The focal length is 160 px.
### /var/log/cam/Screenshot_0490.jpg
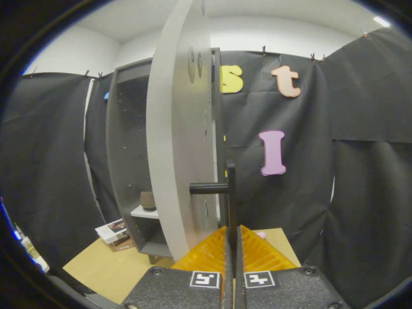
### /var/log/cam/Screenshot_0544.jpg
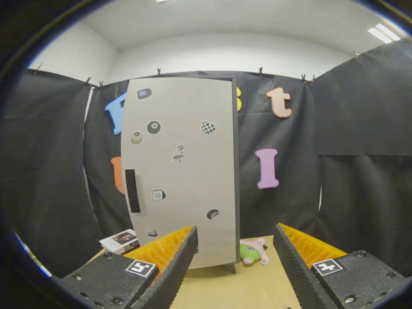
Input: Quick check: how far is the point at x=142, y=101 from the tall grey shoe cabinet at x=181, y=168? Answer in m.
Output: 0.291 m.
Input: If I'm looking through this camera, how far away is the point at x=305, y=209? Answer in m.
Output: 1.023 m.
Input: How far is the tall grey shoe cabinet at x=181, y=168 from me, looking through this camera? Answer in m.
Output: 0.516 m.
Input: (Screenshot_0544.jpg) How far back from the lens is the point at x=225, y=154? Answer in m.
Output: 0.529 m.
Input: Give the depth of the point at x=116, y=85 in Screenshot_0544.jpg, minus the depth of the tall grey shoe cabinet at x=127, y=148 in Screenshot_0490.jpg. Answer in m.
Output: 0.602 m.
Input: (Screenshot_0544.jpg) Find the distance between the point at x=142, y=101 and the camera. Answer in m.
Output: 0.492 m.
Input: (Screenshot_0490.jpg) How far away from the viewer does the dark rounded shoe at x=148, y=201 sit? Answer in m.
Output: 0.565 m.
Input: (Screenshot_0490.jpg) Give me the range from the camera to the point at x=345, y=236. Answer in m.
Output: 0.624 m.
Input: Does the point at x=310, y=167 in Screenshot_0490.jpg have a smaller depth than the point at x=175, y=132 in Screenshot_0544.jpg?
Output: No.
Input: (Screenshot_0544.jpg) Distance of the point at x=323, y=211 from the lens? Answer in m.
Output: 0.953 m.
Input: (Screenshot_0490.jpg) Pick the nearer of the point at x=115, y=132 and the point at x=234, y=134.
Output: The point at x=115, y=132.
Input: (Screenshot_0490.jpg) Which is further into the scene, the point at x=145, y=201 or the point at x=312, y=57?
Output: The point at x=312, y=57.
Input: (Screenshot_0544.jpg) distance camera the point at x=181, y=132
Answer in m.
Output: 0.517 m.
